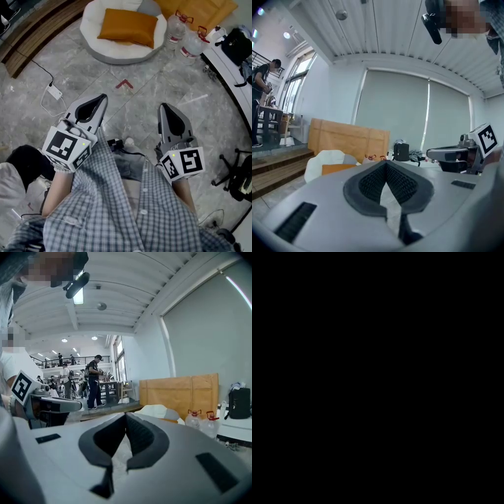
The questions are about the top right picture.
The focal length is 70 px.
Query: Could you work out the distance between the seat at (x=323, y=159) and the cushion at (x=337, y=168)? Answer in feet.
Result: 0.9 ft.
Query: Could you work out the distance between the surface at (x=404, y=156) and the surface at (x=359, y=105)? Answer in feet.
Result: 5.2 ft.
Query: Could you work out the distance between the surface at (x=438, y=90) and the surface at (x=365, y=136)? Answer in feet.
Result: 7.3 ft.
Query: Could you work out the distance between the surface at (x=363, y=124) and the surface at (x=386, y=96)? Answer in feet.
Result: 2.8 ft.
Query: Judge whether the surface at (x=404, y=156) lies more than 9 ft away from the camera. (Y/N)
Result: N.
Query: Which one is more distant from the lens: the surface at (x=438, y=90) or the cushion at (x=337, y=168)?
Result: The surface at (x=438, y=90).
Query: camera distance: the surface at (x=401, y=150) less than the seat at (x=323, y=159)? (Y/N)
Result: N.
